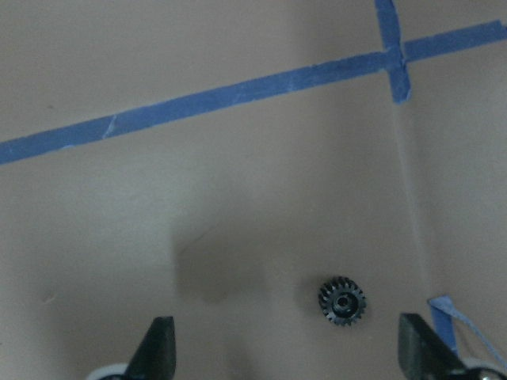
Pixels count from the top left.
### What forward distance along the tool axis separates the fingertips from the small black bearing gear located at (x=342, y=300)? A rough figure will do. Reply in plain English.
Along the tool axis, the small black bearing gear located at (x=342, y=300) sits beyond the tool tip by 2 cm.

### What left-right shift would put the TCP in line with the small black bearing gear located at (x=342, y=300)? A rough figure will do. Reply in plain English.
Laterally, the small black bearing gear located at (x=342, y=300) lies away from the gripper tips by 3 cm right.

